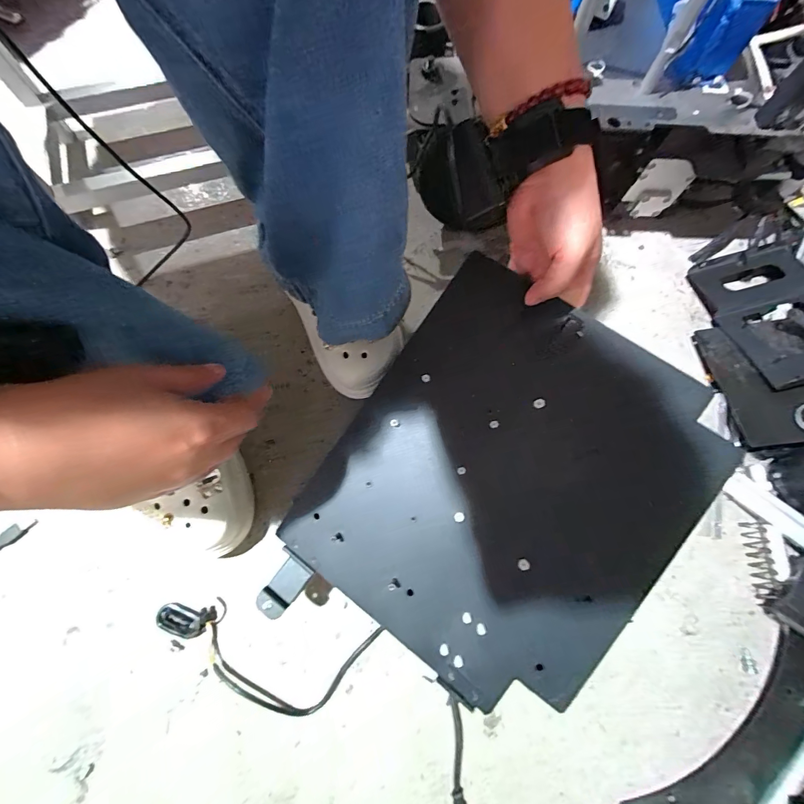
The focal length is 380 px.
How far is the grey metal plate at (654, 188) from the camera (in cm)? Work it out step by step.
Edges: (683, 159), (630, 217)
Real size ≈ 10.9 cm
Size in pixels = sqrt((683 - 630)^2 + (217 - 159)^2) = 79 px
Distance = focal length * real size / size in pixels = 380 * 10.9 / 79 = 52.4 cm
